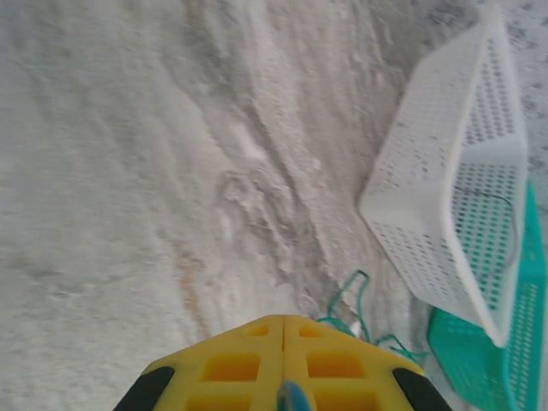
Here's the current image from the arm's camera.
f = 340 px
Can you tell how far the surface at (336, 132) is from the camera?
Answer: 336 millimeters
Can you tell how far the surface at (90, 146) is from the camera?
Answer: 176 millimeters
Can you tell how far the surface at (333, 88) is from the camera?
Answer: 335 millimeters
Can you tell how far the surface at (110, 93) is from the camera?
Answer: 184 millimeters
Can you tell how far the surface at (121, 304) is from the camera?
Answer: 185 millimeters
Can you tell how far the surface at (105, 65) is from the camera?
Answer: 182 millimeters
